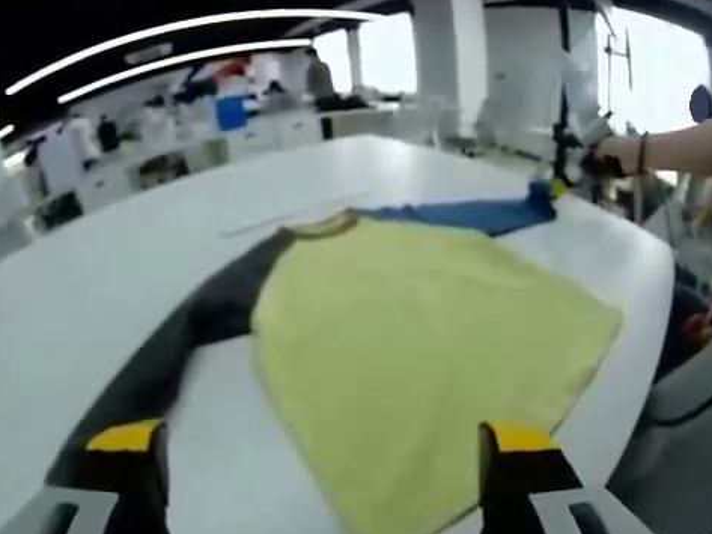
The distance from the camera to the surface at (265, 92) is 14 ft.
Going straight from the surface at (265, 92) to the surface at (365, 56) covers 7 ft.
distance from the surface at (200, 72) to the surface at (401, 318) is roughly 21 ft
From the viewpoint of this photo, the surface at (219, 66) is 16 ft away.
